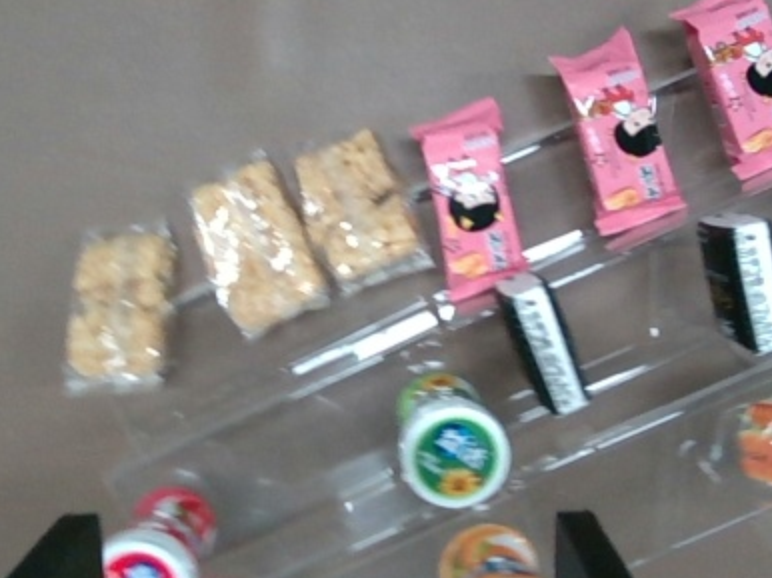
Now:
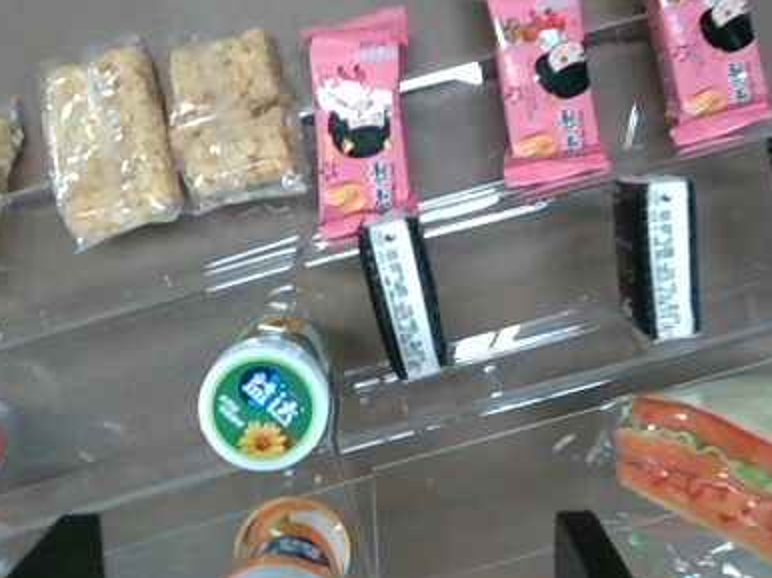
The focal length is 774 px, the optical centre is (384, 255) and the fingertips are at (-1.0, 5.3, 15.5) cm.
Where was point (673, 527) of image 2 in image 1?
out of view
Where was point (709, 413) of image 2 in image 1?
out of view
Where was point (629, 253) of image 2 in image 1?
[724, 284]
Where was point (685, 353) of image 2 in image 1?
out of view
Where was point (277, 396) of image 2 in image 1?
[467, 446]
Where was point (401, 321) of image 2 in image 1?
[547, 368]
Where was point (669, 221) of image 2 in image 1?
[755, 255]
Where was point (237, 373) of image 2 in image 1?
[431, 431]
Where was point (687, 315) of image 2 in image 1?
out of view
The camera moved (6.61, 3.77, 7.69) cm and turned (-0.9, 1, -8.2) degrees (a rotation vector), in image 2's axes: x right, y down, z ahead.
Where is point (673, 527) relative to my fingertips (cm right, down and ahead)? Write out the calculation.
In image 1: out of view, so can't triangulate
Depth ~ 32.7 cm
Right of the camera = (x - centre x) * depth / focal length = (673 - 384) * 32.7 / 774 = 12.2 cm
Down from the camera = (y - centre y) * depth / focal length = (527 - 255) * 32.7 / 774 = 11.5 cm
Offset = (right, down, depth) - fingertips = (12.2, 11.5, 32.7) - (-1.0, 5.3, 15.5) = (13.2, 6.2, 17.2) cm
Between the fingers? no
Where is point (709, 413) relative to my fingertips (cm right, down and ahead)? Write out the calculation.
In image 1: out of view, so can't triangulate
Depth ~ 30.7 cm
Right of the camera = (x - centre x) * depth / focal length = (709 - 384) * 30.7 / 774 = 12.9 cm
Down from the camera = (y - centre y) * depth / focal length = (413 - 255) * 30.7 / 774 = 6.3 cm
Offset = (right, down, depth) - fingertips = (12.9, 6.3, 30.7) - (-1.0, 5.3, 15.5) = (13.9, 1.0, 15.2) cm
Between the fingers? no
